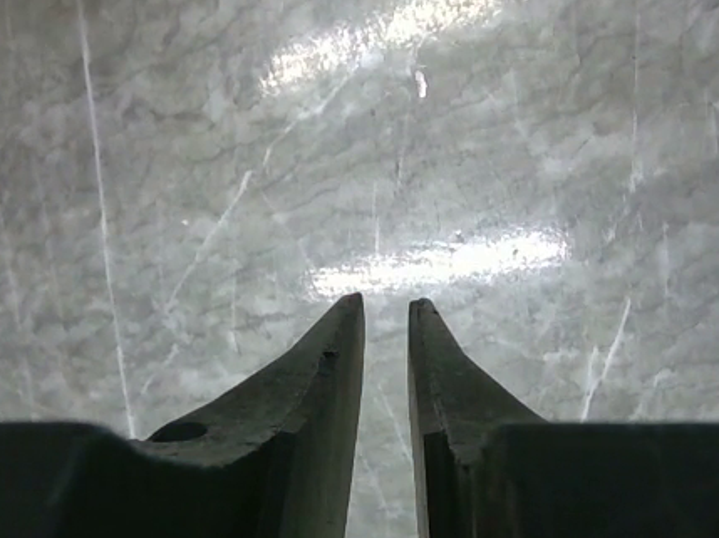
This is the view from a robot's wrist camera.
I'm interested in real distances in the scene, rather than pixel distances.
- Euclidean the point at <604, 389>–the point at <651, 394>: 0.6 inches
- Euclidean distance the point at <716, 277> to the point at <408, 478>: 6.1 inches
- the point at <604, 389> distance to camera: 9.0 inches
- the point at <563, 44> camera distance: 7.5 inches
